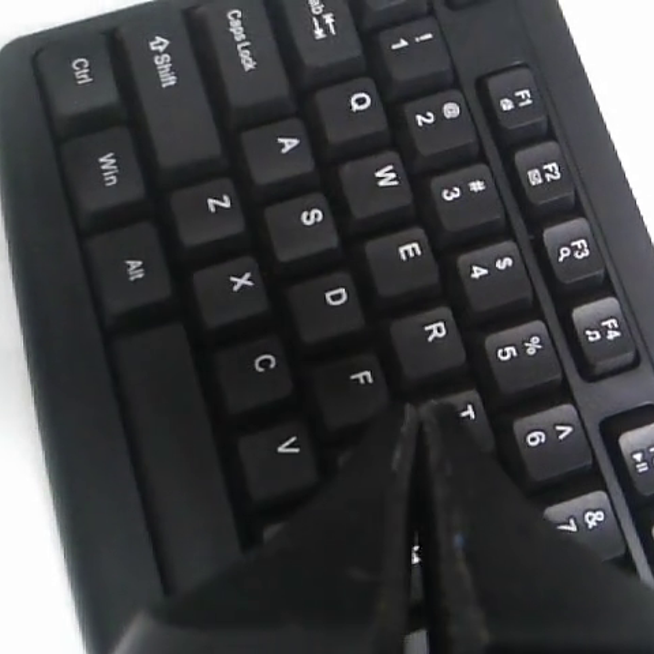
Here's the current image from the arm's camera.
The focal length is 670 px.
Query: how much do we translate the arm in the plane perpendicular to the gripper's axis to target the keyboard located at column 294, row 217
Tell me briefly.
Result: Just 2.7 cm left and 3.8 cm up.
Query: Question for the scene: gripper goes 9 cm ahead in its facing direction — is the keyboard still beyond it?
Result: no
